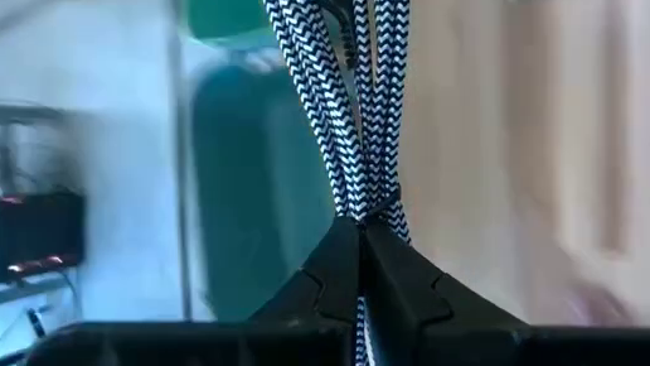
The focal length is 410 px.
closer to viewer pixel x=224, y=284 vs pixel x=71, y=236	pixel x=224, y=284
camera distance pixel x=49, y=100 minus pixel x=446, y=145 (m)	2.32
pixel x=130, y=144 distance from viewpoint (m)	2.22
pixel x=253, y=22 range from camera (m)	0.48
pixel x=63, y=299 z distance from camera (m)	2.72
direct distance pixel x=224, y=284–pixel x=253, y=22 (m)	0.30
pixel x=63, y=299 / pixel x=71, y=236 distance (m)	0.58
